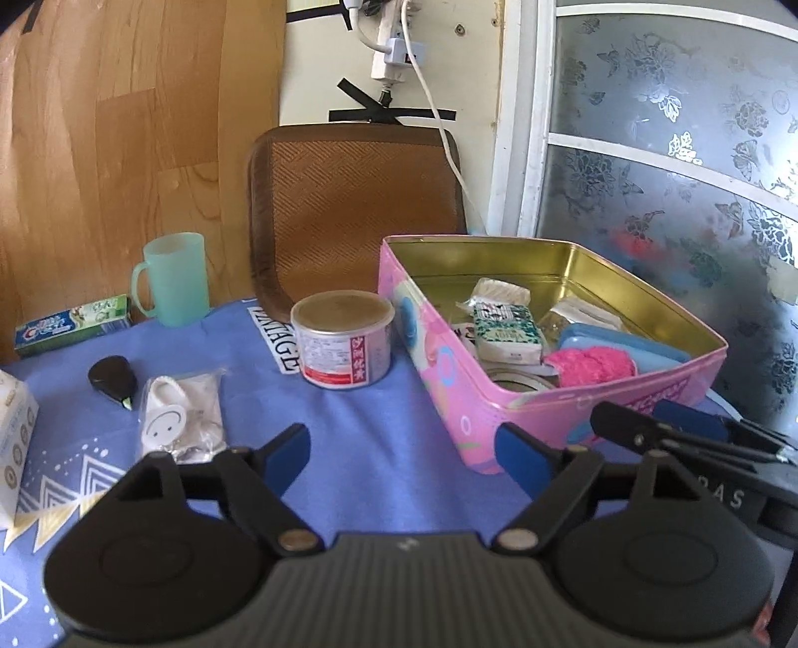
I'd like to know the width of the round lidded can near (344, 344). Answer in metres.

0.074

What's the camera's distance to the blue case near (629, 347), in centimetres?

28.0

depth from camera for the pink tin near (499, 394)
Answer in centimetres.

19.7

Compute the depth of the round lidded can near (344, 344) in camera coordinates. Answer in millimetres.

274

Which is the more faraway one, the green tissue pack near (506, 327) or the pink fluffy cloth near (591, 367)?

green tissue pack

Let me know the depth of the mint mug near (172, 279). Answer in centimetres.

36.0

